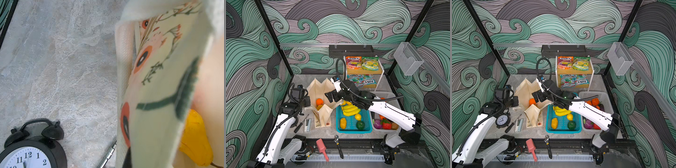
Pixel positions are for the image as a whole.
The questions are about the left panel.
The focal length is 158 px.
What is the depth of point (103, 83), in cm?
32.5
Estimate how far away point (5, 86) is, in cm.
31.3
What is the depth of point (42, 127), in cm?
29.5
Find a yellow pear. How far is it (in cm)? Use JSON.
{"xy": [194, 143], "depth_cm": 23.7}
